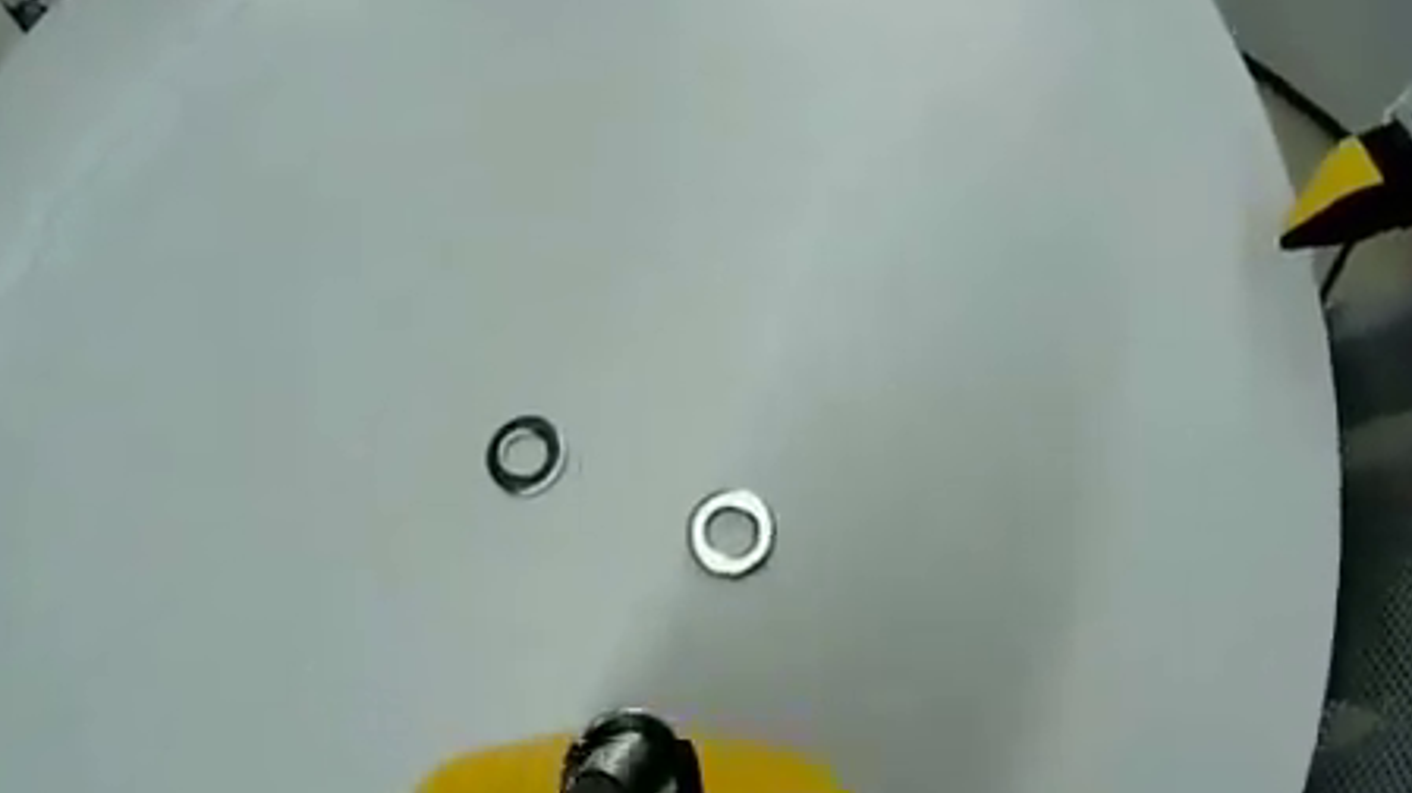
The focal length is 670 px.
Operator: Would the washer located at (737, 501) go between two walls 32mm apart?
A) Yes
B) No
Robot: A
Operator: Estimate the camera's range to the washer located at (737, 501).
A) 149mm
B) 217mm
Robot: A
